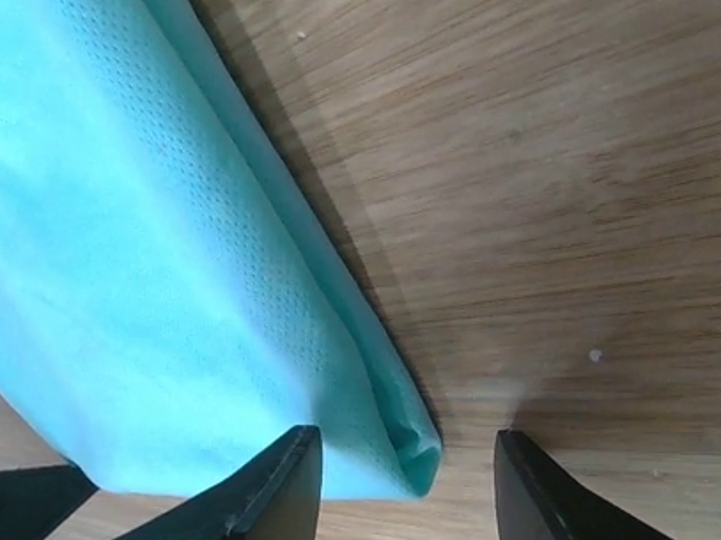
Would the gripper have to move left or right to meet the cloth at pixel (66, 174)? Left, judging by the image.
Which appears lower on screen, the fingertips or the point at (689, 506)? The point at (689, 506) is lower in the image.
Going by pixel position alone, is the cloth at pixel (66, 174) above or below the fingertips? In the picture, the cloth at pixel (66, 174) is above the fingertips.
